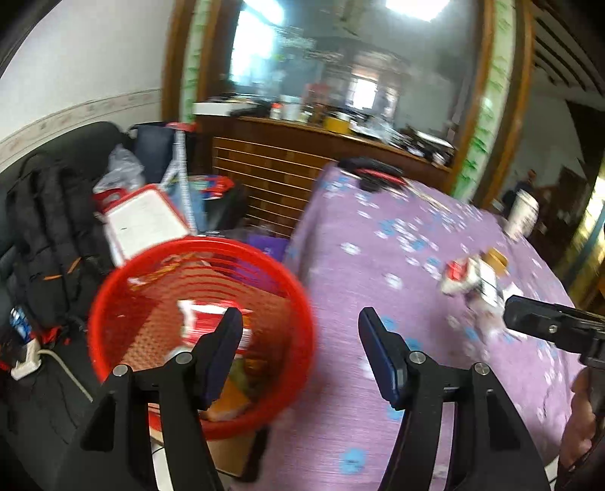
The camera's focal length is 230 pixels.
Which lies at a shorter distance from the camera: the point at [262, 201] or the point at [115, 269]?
point at [115, 269]

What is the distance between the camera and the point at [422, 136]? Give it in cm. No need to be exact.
86

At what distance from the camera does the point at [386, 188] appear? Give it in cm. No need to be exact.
62

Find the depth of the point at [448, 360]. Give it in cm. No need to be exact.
22

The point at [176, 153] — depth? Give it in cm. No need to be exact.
78

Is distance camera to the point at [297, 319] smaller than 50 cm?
Yes.

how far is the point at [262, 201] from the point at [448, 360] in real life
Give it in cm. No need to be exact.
101

